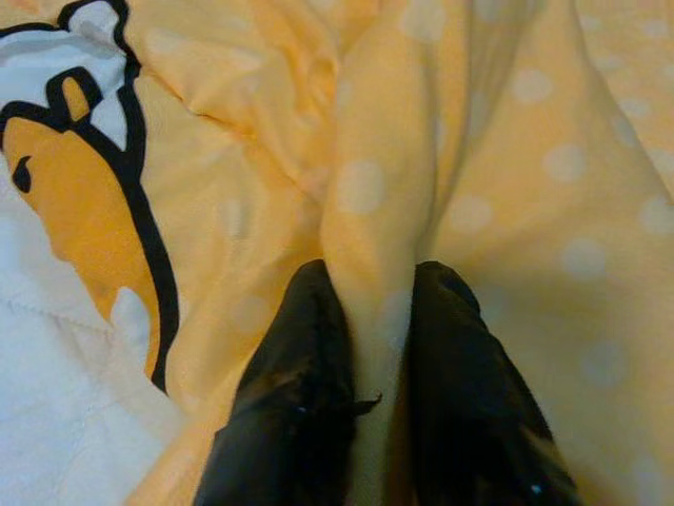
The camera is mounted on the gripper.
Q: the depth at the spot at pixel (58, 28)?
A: 153 millimeters
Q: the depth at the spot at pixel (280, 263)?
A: 103 millimeters
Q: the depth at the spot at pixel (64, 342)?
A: 137 millimeters
